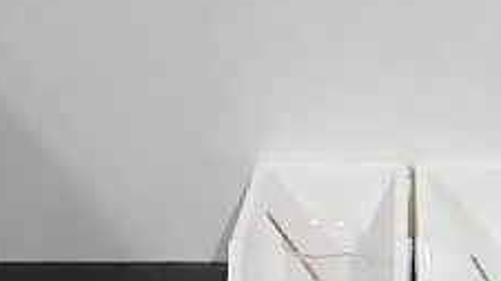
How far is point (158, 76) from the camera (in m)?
1.06
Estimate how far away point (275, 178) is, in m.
1.10
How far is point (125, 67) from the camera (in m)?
1.06
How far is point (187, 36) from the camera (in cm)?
104.7
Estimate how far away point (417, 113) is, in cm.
108.9
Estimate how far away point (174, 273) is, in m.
1.14
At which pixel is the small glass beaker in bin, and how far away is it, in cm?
(329, 240), 111.5 cm
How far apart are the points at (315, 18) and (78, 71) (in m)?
0.24
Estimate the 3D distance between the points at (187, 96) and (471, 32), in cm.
28.6
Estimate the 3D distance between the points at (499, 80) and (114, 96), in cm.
38.0
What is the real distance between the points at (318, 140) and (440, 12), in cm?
17.9
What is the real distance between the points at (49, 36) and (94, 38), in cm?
4.5
